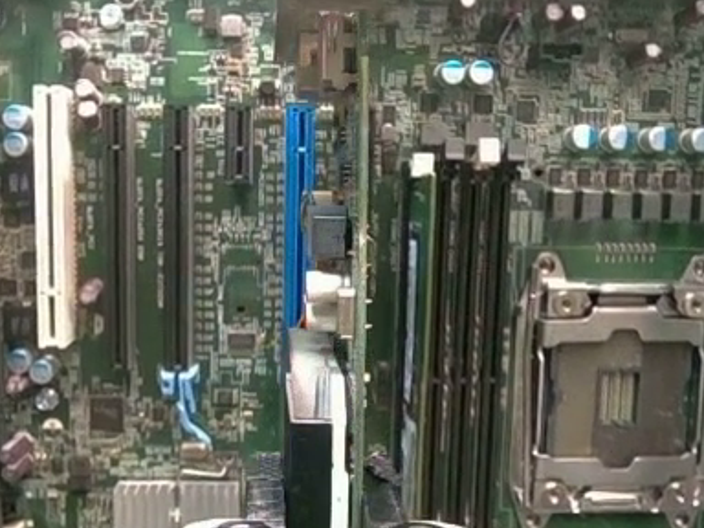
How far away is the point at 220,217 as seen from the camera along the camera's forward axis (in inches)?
9.69

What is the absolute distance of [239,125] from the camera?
0.773 ft

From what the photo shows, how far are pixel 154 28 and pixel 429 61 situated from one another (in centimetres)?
9.4

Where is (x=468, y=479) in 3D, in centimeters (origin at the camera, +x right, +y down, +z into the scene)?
(4.1, 7.7, 26.3)

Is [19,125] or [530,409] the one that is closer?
[19,125]

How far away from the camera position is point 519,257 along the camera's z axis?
25.9cm

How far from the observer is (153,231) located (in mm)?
243

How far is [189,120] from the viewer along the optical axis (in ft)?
0.771

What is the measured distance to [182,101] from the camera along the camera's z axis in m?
0.240

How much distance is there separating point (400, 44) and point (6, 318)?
0.164m

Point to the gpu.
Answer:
[312,484]

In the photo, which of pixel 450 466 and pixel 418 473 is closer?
pixel 418 473

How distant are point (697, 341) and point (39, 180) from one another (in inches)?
9.12

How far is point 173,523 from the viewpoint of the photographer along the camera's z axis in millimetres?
251

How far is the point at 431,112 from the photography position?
0.820 feet

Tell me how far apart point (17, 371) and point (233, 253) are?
0.274 ft

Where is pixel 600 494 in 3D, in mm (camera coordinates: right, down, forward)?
(89, 83, 268)
